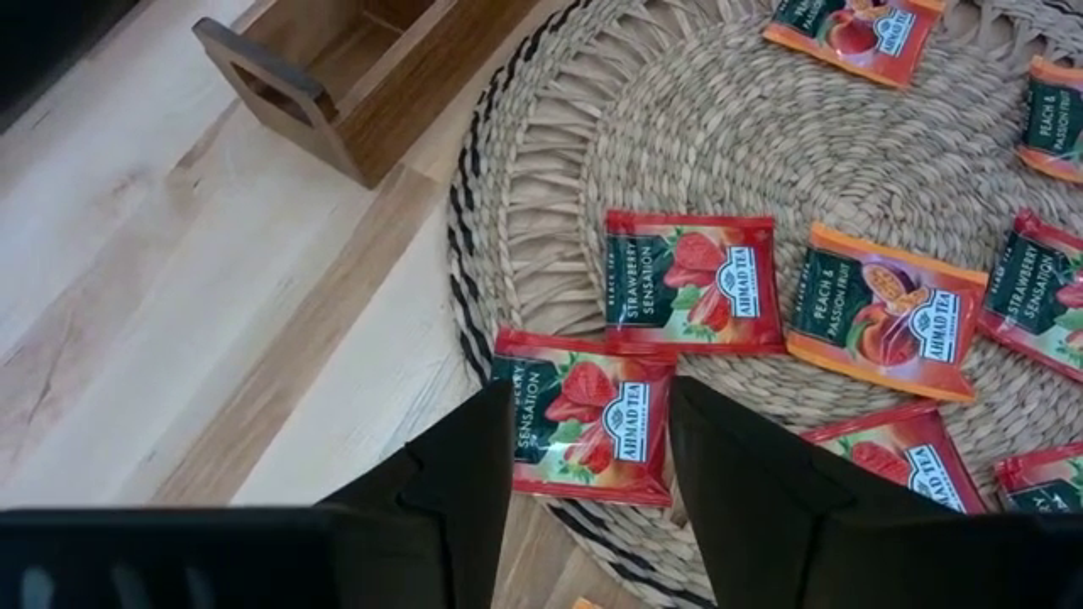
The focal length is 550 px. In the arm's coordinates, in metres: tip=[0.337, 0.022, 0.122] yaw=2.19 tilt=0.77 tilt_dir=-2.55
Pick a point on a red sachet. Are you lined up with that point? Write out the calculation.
Red sachet: at (584, 444)
Where the gripper would land if lowered straight down: (564, 477)
Gap right in the image ≈ 0.008 m
Gap up in the image ≈ 0.013 m
Image right, in the arm's axes = (cos(yaw), sin(yaw)) = (cos(2.19), sin(2.19)) = (-0.580, 0.814)
Image up, in the arm's axes = (-sin(yaw), cos(yaw)) = (-0.814, -0.580)
Move = gap right * image right + gap up * image up = 0.008 * (-0.580, 0.814) + 0.013 * (-0.814, -0.580) = (-0.015, -0.001) m
Target = tip + move = (0.337, 0.022) + (-0.015, -0.001) = (0.322, 0.021) m
Length of the move = sqrt((-0.015)^2 + (-0.001)^2) = 0.015 m
Lined up (within 0.02 m)? 0.015 < 0.02, so yes
